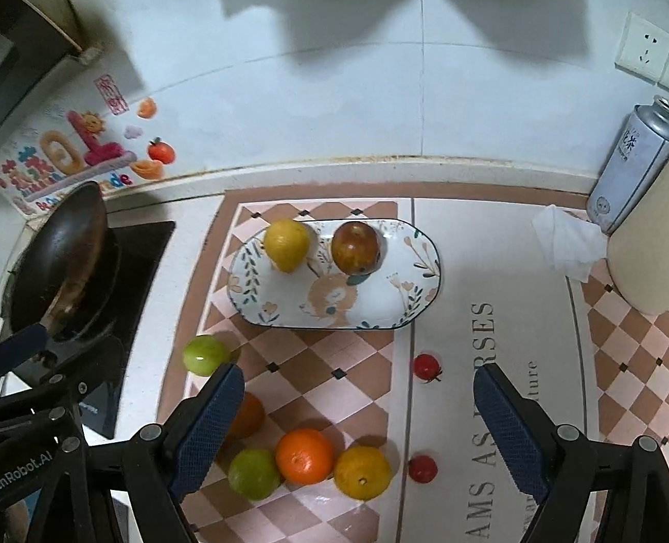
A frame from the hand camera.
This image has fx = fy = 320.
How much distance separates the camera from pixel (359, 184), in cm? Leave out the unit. 49.3
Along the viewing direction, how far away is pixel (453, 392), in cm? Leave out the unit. 31.6
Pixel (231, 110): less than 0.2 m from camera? No
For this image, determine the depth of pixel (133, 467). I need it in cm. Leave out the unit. 5.5
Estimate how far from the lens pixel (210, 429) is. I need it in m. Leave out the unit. 0.082
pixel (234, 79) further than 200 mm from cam Yes
